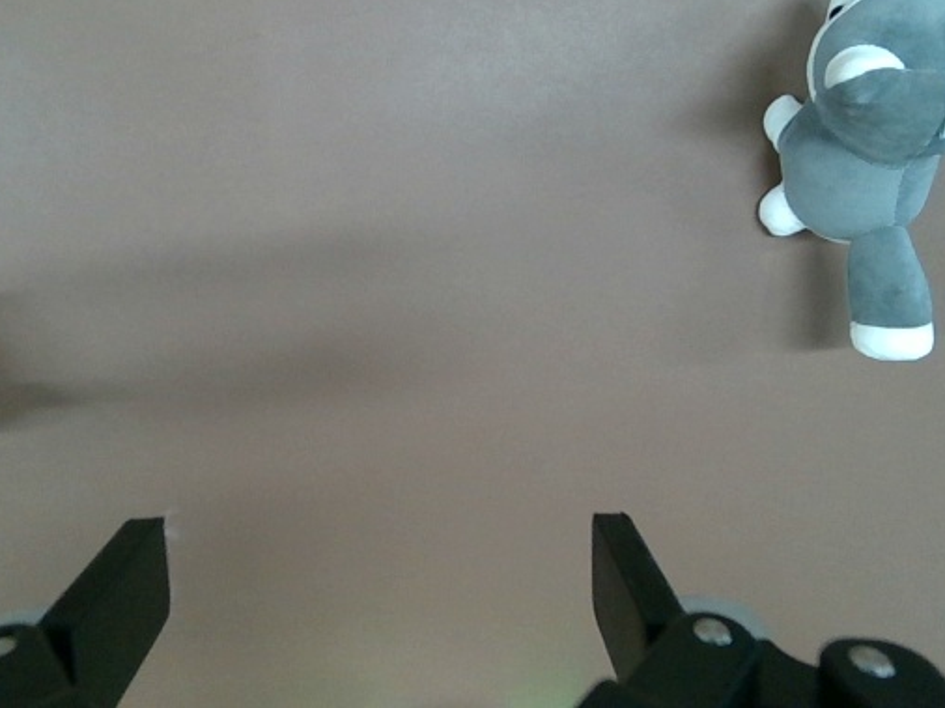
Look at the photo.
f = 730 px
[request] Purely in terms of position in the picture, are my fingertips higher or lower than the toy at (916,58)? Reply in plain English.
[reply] The fingertips are lower in the picture.
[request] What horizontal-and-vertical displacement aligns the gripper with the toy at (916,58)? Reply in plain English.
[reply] 11.9 in right and 5.9 in up to line up with the toy at (916,58).
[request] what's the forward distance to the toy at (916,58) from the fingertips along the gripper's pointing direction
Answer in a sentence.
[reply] The toy at (916,58) is 10.9 in ahead.
